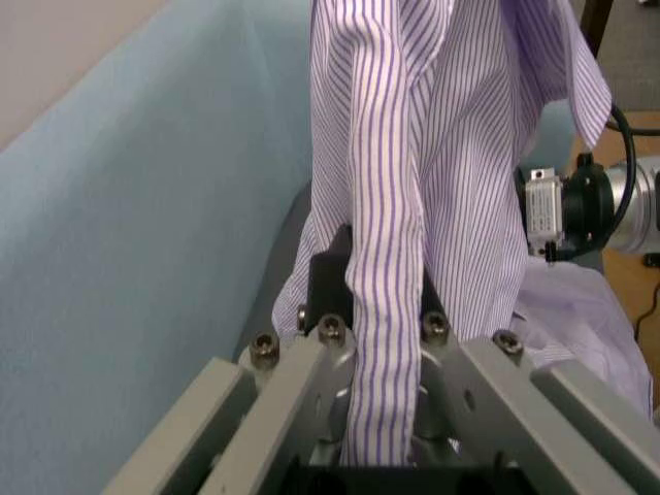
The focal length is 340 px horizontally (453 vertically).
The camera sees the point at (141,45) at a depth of 20 inches.
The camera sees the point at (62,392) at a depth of 16 inches.
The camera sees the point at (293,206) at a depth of 32 inches.
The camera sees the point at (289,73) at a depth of 27 inches.
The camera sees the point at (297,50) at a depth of 26 inches.
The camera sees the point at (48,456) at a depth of 15 inches.
